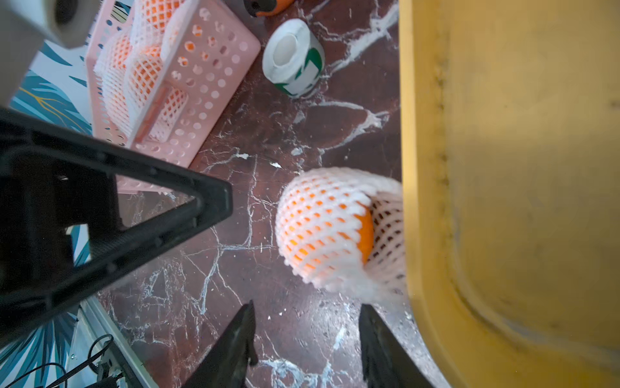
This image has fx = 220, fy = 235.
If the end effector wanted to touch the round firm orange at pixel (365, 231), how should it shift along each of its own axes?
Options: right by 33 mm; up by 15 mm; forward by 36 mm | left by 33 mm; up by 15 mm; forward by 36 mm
right by 33 mm; up by 15 mm; forward by 36 mm
